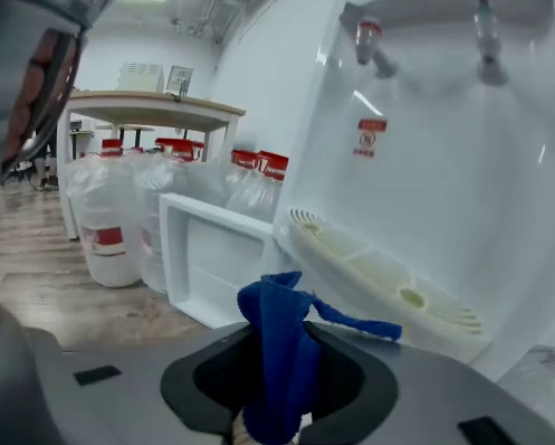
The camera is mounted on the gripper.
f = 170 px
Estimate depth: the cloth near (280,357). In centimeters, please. 7.5 cm
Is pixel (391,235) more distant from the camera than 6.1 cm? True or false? True
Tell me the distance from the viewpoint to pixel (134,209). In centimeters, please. 45.8 cm
